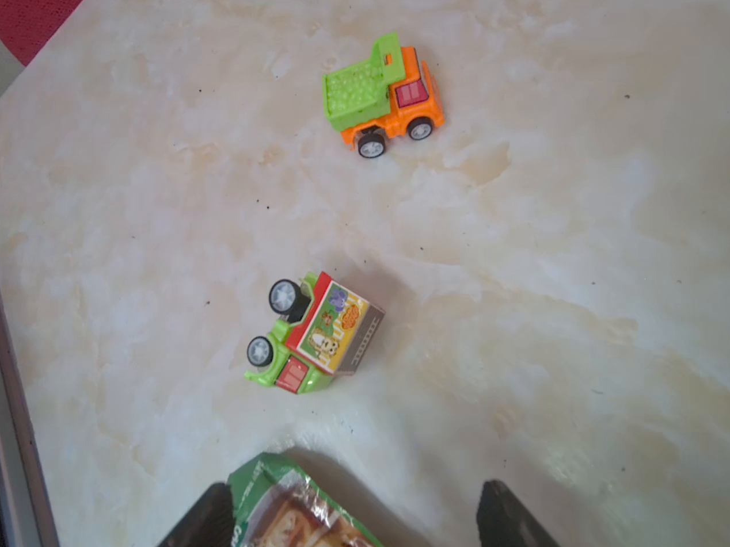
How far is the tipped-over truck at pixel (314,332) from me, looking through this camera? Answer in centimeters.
around 14.4 centimeters

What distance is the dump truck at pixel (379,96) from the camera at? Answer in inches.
around 6.3 inches

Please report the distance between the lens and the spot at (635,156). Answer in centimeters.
around 14.9 centimeters

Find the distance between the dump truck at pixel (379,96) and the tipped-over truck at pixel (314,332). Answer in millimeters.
around 94 millimeters

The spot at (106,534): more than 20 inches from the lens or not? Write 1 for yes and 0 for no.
0

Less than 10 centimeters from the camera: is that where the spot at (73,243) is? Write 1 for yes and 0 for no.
0

